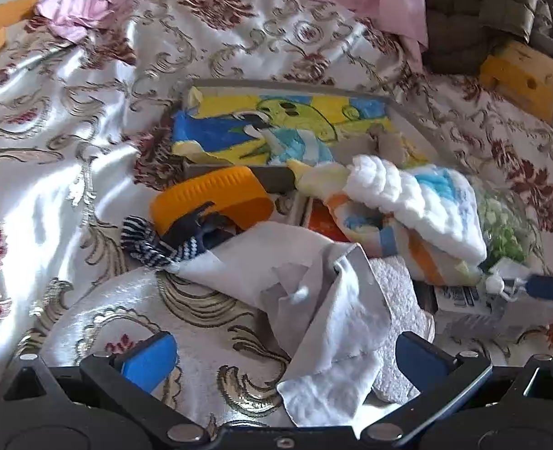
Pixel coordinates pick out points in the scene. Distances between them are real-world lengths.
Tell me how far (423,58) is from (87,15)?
83.4cm

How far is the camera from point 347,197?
0.243 meters

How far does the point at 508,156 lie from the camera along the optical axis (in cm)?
43.8

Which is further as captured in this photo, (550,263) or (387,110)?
(387,110)

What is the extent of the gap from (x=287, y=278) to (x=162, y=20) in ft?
1.953

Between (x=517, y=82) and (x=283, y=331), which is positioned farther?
(x=517, y=82)

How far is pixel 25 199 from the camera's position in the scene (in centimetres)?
18.9

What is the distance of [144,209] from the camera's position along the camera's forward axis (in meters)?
0.287

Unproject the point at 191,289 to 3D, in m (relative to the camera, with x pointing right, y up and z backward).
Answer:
(-0.057, -0.042, -0.217)

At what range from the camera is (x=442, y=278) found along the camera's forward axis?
243mm

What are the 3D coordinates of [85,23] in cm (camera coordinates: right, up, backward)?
(-40.0, 43.0, -53.9)

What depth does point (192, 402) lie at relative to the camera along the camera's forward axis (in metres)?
0.154

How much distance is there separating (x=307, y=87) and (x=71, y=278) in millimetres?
464

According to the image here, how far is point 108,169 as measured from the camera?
0.272 metres

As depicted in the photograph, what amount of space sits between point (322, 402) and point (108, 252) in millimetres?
189

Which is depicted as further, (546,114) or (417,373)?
(546,114)

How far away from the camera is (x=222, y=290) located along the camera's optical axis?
217 millimetres

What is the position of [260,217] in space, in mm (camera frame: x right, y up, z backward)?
(-14, 7, -288)

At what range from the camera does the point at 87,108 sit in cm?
31.5

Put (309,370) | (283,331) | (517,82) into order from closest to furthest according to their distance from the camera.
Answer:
(309,370) < (283,331) < (517,82)

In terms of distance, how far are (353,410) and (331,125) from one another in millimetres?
422

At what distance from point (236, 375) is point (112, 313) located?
85 mm

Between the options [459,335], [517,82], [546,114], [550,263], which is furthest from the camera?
[517,82]
